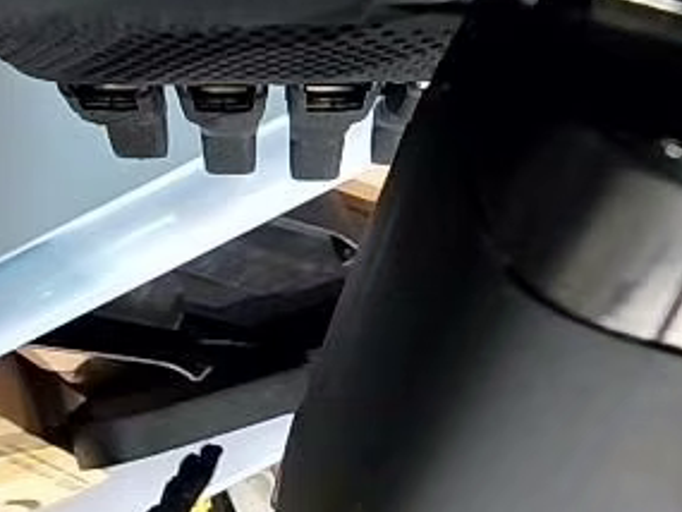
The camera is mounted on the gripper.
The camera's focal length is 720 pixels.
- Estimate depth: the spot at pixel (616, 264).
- 53 mm
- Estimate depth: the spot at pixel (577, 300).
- 54 mm
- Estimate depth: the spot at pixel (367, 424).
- 68 mm
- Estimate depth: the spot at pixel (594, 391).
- 57 mm
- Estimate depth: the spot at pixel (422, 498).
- 65 mm
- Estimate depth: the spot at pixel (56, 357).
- 421 mm
